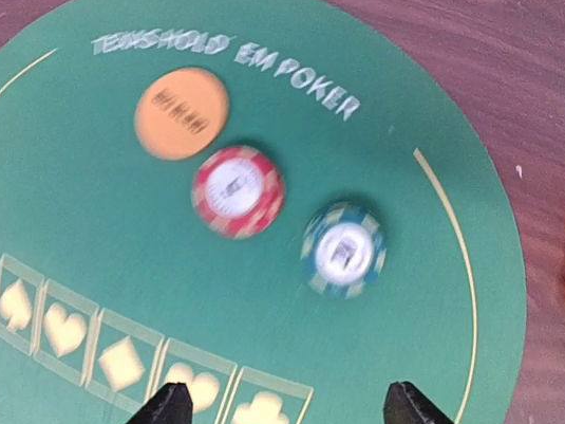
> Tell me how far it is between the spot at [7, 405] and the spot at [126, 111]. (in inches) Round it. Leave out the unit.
10
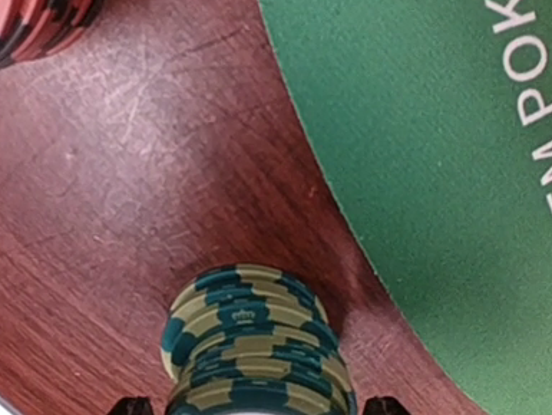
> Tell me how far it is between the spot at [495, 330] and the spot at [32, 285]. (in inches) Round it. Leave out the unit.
5
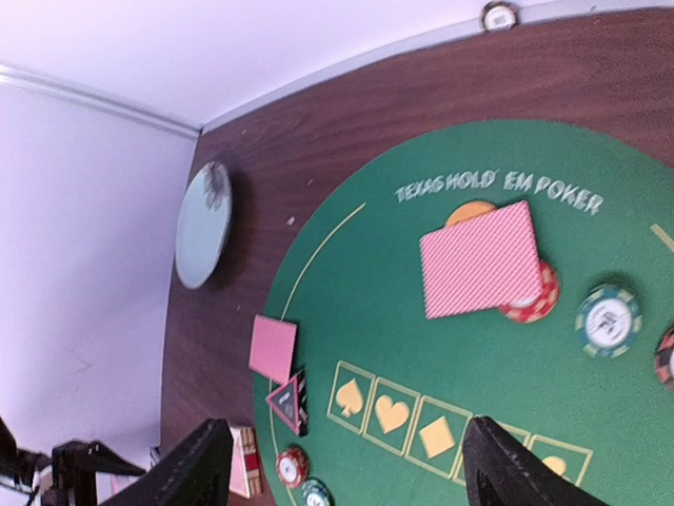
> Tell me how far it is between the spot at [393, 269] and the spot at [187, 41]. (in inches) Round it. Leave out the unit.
15
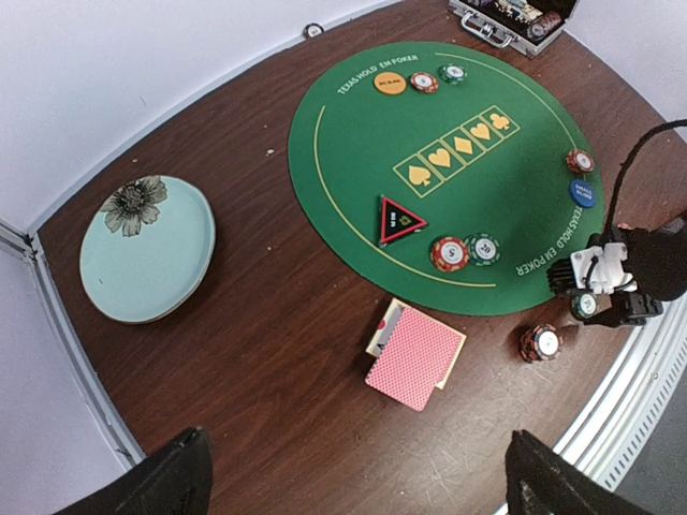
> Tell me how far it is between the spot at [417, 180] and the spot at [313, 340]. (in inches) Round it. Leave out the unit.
9
